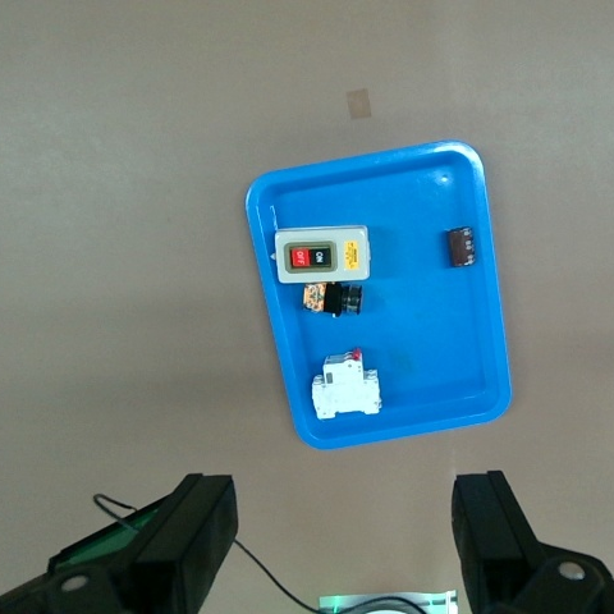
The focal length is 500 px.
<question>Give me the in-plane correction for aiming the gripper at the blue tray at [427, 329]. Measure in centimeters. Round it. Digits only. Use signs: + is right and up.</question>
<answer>(7, 0)</answer>
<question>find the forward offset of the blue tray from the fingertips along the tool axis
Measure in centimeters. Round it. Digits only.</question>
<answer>44</answer>
